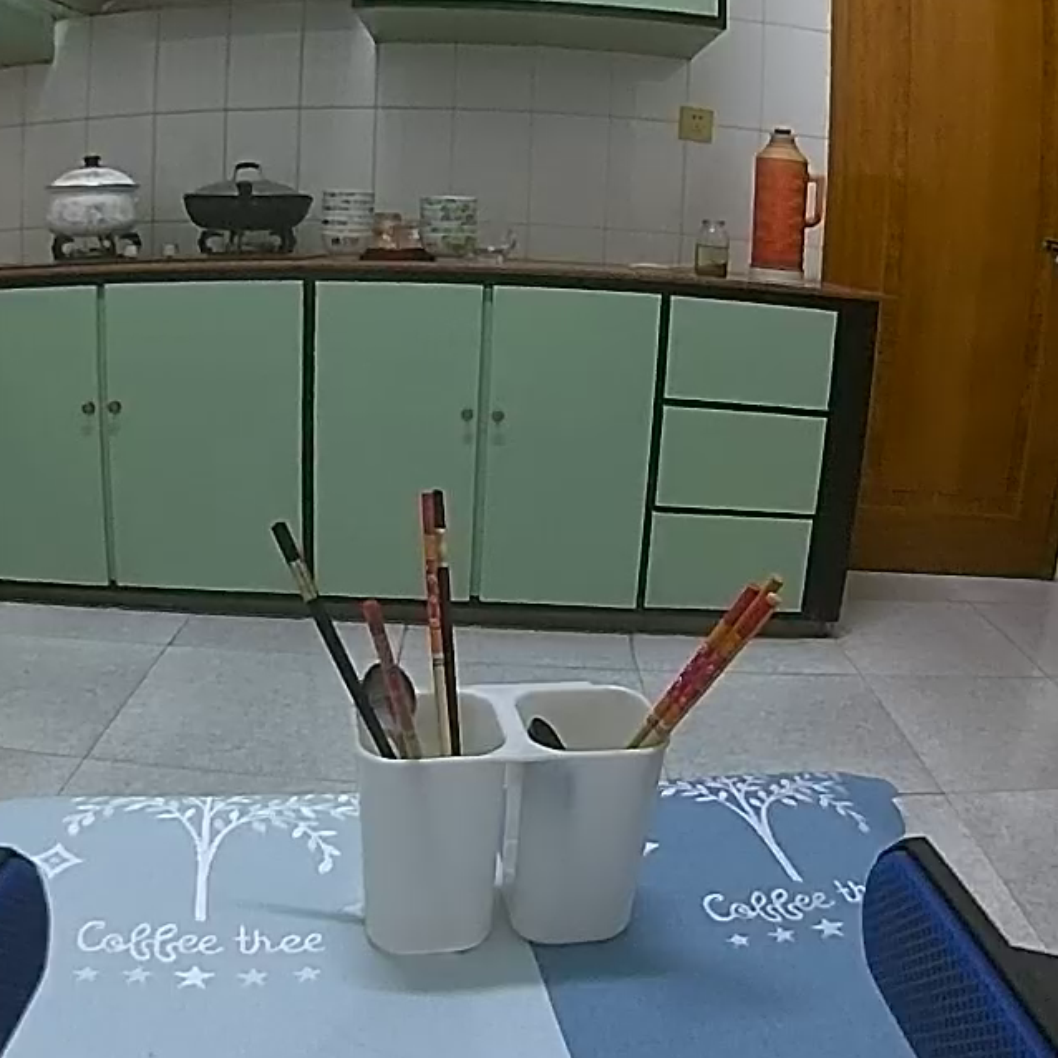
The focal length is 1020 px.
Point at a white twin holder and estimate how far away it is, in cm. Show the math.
Position in the image: (440, 818)
Opposite edges: (361, 823), (651, 812)
Apparent size = √((651 - 361)² + (823 - 812)²) = 290 px
True size ≈ 14.2 cm
Depth = focal length × true size / apparent size = 1020 × 14.2 / 290 = 49.9 cm
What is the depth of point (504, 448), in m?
2.118
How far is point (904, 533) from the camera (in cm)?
269.0
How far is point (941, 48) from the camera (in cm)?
226.0
